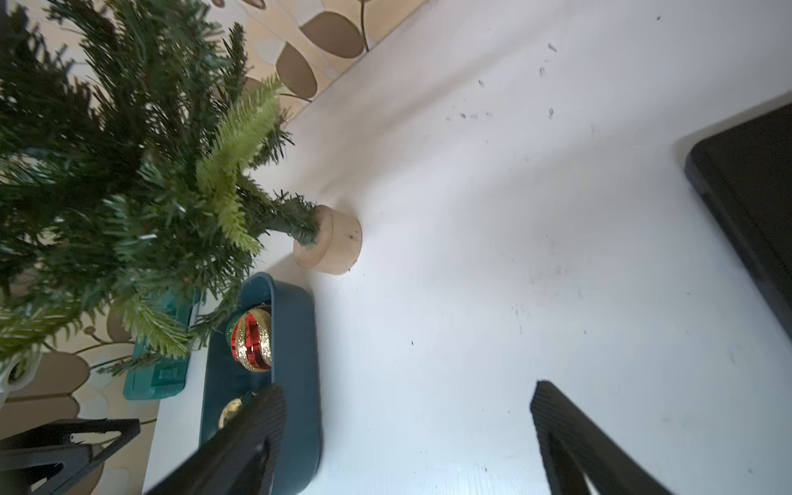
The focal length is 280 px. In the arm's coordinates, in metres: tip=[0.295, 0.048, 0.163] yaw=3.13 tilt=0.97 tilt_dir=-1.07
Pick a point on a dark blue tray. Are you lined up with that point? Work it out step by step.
Dark blue tray: at (295, 370)
Where the gripper would land, going straight down: (523, 373)
Offset right in the image: about -0.246 m
Offset up in the image: about -0.008 m
Image right, in the arm's axes = (cos(yaw), sin(yaw)) = (cos(3.13), sin(3.13)) = (-1.000, 0.012)
Image up, in the arm's axes = (-sin(yaw), cos(yaw)) = (-0.012, -1.000)
Move = offset right * image right + offset up * image up = -0.246 * (-1.000, 0.012) + (-0.008) * (-0.012, -1.000) = (0.246, 0.005) m
Goal = tip + move = (0.295, 0.048) + (0.246, 0.005) = (0.541, 0.053) m
Length of the move = sqrt(0.246^2 + 0.005^2) = 0.246 m
Lined up (within 0.02 m)? 0.246 >= 0.02, so no
